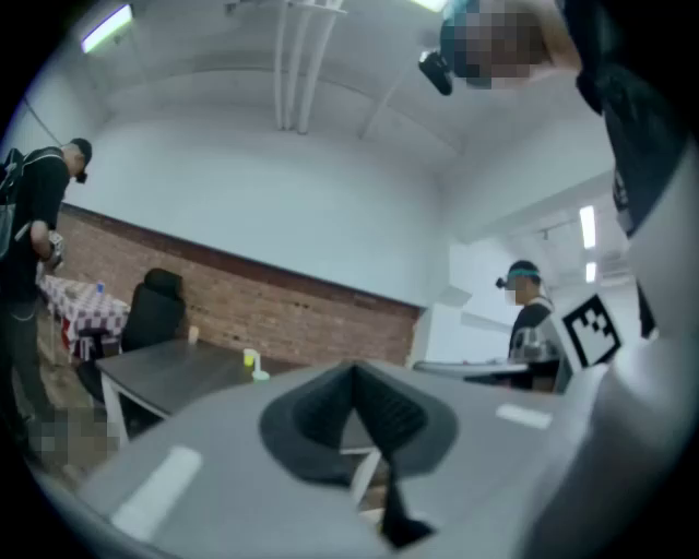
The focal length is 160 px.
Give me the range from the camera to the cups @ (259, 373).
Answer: Approximately 0.64 m
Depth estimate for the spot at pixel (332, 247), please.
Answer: Approximately 1.18 m
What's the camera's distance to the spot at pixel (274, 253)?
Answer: Approximately 1.04 m
